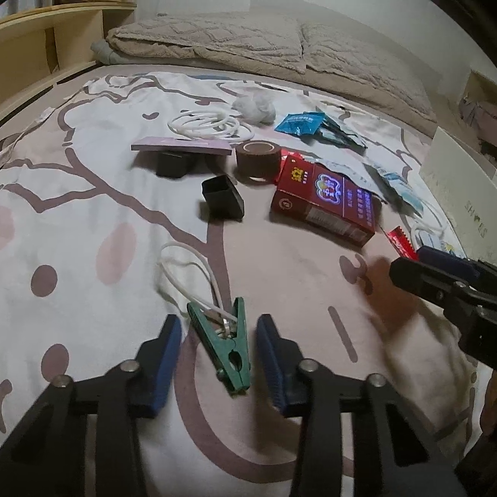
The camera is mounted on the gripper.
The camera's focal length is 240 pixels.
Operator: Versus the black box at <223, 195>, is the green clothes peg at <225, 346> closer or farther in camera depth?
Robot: closer
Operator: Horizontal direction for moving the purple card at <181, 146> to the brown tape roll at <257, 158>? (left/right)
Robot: right
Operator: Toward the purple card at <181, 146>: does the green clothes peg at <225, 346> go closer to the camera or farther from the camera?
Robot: farther
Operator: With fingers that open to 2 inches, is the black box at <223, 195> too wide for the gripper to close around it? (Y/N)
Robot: N
